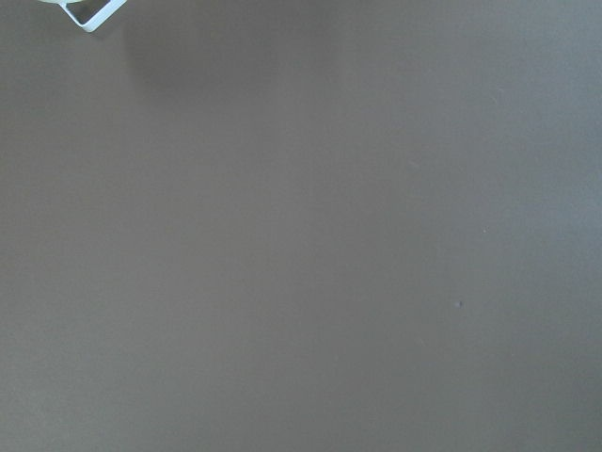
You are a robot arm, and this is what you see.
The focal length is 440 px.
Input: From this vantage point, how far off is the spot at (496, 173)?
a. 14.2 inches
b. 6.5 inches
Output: a.
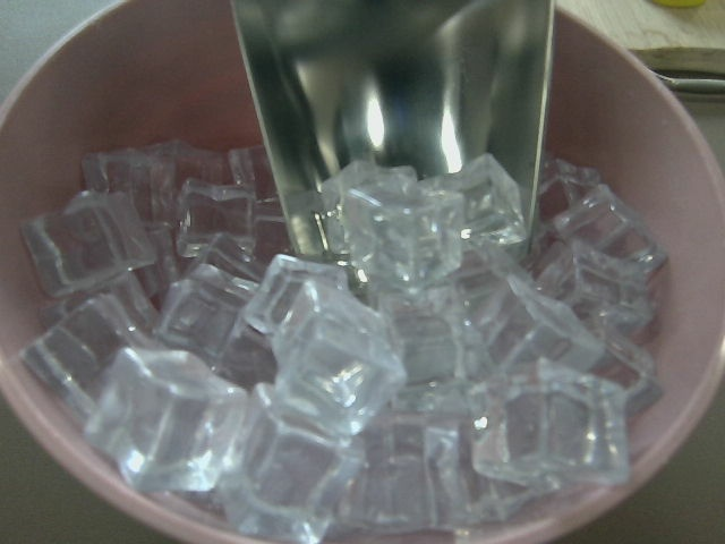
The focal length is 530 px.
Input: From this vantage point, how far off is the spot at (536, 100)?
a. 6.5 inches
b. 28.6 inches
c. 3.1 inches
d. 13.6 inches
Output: a.
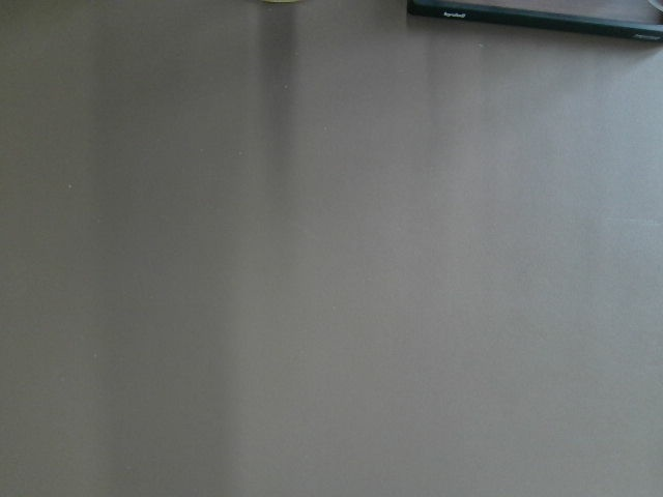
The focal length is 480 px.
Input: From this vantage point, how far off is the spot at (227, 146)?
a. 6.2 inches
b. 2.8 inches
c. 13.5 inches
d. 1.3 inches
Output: c.
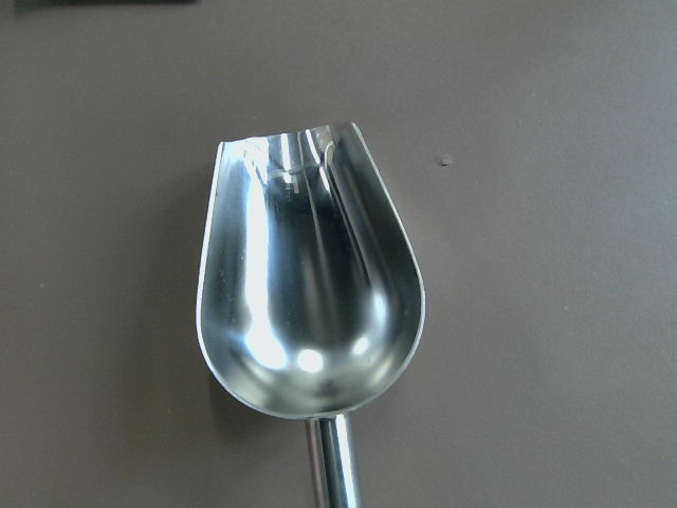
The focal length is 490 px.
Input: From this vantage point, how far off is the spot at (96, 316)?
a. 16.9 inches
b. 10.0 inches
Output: b.
